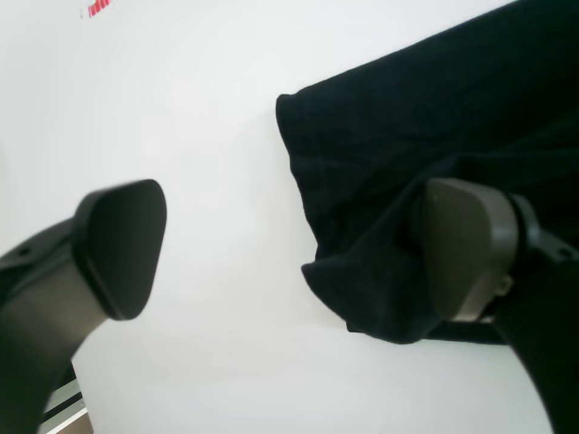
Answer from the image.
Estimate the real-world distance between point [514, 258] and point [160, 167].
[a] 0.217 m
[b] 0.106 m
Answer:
a
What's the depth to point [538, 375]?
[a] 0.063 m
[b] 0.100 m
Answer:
a
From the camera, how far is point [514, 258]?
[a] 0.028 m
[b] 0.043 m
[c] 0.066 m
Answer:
c
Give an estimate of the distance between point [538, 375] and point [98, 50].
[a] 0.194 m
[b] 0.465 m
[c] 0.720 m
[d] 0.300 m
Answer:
d
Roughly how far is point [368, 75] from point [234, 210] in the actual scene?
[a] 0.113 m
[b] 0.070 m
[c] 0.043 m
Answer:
a
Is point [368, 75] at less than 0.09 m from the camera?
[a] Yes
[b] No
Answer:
b
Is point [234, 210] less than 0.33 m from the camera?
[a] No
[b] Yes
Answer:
b
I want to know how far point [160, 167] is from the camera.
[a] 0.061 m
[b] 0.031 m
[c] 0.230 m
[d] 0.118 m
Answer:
c
